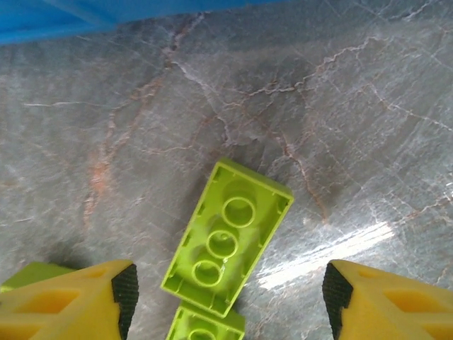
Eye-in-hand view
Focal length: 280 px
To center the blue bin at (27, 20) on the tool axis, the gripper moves 0.056 m to the left and 0.076 m up.
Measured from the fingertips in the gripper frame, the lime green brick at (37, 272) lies 0.092 m to the left, 0.030 m down and 0.027 m forward.
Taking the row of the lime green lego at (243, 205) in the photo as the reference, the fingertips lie below it.
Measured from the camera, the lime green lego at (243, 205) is 0.109 m away.
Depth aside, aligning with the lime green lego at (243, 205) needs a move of 0.005 m to the right and 0.011 m up.
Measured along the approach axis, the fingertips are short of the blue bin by 0.017 m.
